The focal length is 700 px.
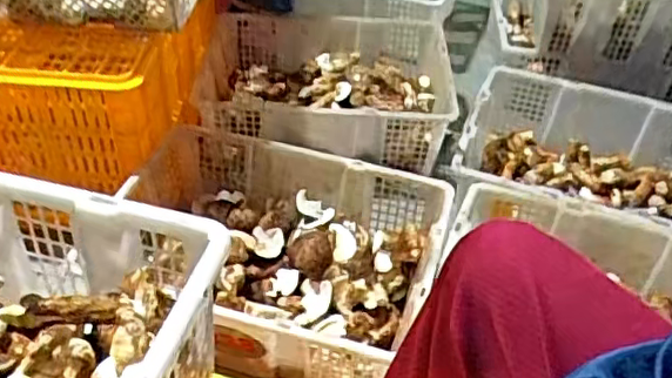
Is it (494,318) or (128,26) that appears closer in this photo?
(494,318)

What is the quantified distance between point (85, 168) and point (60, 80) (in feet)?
0.50

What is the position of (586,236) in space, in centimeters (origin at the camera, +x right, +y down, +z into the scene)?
(37.0, 7.0, 103.8)

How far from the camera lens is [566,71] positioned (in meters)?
1.31

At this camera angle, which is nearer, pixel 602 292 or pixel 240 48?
pixel 602 292

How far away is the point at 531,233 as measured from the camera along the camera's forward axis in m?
0.57

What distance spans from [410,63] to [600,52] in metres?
0.38

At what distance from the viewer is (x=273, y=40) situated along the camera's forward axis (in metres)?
1.43

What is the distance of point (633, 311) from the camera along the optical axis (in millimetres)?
552

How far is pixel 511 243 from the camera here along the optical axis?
1.851ft

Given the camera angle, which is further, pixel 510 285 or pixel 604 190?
pixel 604 190

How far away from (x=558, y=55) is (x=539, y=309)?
0.83m

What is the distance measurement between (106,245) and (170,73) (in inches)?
25.47

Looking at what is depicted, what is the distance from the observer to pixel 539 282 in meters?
0.56

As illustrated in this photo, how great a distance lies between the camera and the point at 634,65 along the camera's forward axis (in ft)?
4.12

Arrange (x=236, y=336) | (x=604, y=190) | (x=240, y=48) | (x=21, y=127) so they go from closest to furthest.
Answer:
(x=236, y=336)
(x=21, y=127)
(x=604, y=190)
(x=240, y=48)

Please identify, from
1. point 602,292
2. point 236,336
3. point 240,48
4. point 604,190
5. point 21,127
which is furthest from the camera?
point 240,48

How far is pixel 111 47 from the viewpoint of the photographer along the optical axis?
112.2cm

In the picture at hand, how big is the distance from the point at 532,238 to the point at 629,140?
865 mm

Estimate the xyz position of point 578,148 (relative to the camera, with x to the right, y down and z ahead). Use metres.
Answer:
(0.439, -0.073, 1.275)

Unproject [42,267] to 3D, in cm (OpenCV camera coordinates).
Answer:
(-26.0, 6.9, 62.5)

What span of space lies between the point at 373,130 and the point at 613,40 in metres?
0.45

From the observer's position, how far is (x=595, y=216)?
1028 millimetres
